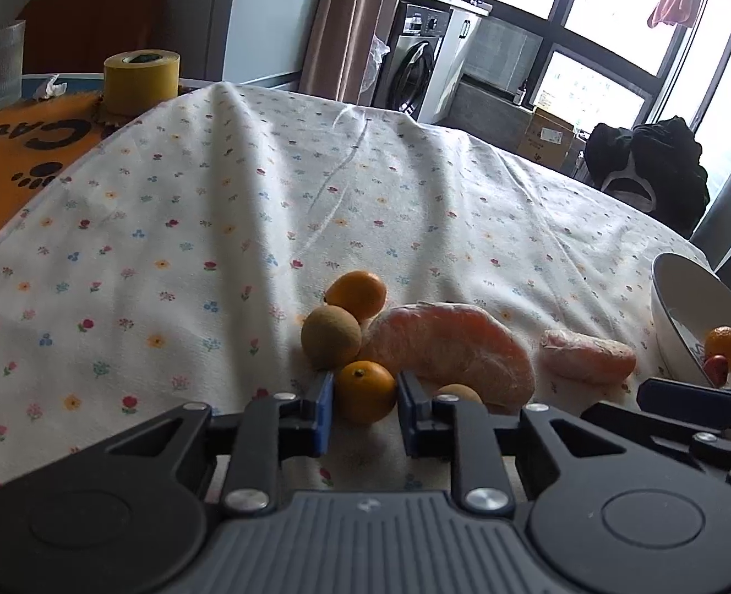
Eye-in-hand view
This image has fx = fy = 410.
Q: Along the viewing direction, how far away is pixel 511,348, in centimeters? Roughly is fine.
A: 19cm from the camera.
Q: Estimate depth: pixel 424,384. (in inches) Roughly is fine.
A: Approximately 7in.
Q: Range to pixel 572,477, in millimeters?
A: It's 61mm away.
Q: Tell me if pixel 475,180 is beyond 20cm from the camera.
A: yes
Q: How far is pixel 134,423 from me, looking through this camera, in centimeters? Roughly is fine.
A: I'd say 14cm.
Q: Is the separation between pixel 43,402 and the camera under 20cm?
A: yes
